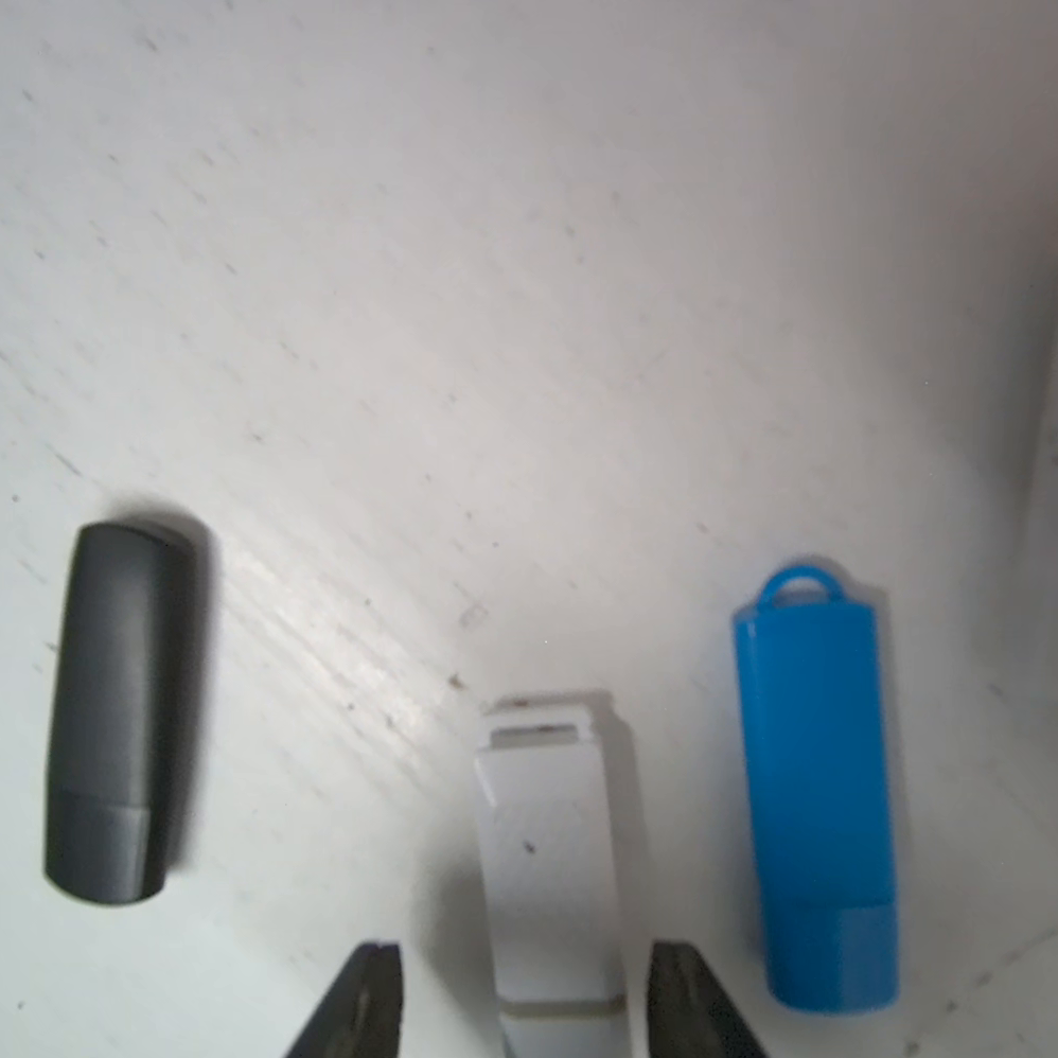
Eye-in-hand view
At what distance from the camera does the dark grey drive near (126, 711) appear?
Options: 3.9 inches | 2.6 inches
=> 3.9 inches
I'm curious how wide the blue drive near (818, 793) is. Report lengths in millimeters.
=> 17 millimeters.
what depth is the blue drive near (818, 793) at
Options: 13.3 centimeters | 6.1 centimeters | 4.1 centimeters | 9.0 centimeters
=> 9.0 centimeters
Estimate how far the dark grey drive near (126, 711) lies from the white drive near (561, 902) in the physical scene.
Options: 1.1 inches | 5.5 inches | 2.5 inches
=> 2.5 inches
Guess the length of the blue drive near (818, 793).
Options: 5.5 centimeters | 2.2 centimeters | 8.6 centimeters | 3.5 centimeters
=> 5.5 centimeters
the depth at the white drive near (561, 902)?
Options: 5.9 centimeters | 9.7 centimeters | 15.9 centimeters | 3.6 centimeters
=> 9.7 centimeters
